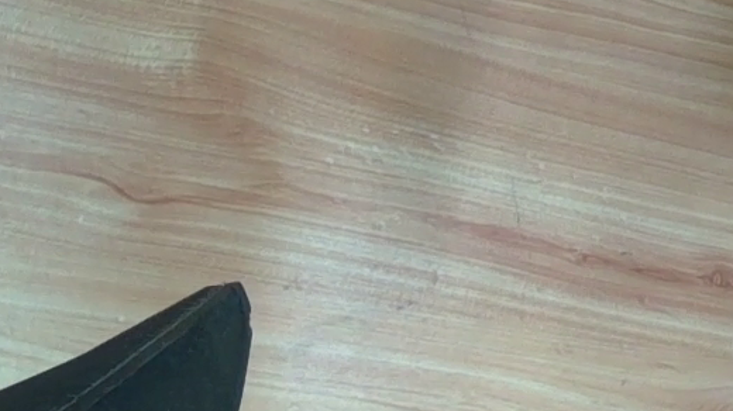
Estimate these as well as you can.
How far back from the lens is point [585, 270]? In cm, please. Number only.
31.7
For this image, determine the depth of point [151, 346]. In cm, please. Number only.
12.0
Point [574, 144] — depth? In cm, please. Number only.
30.7
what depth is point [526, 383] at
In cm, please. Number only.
32.2
